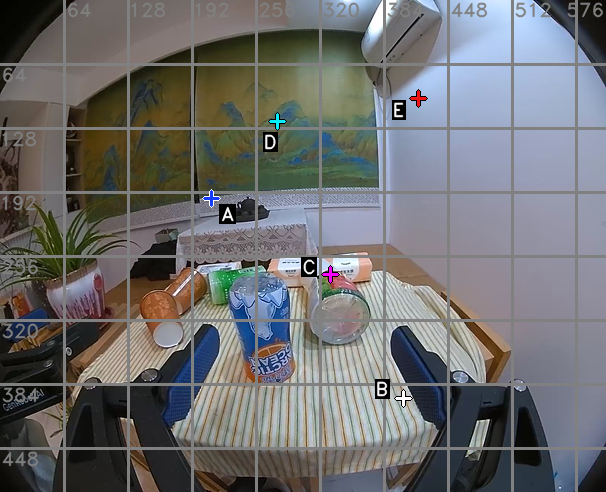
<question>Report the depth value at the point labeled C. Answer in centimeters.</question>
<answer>37.1</answer>
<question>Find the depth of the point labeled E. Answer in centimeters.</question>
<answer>104.0</answer>
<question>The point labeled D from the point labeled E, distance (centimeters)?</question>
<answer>106.1</answer>
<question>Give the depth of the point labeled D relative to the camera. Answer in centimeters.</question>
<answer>157.8</answer>
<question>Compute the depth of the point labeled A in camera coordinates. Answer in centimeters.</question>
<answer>176.0</answer>
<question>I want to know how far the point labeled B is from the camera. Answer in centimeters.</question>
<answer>21.8</answer>
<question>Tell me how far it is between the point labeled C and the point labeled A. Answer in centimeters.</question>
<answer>169.2</answer>
